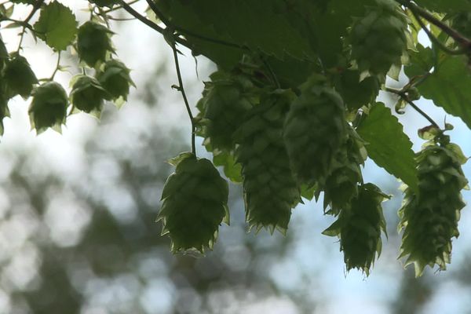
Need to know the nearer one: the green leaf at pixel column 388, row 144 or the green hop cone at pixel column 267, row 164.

The green hop cone

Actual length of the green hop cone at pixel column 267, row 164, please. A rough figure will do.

0.04 m

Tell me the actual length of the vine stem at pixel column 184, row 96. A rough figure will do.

0.04 m

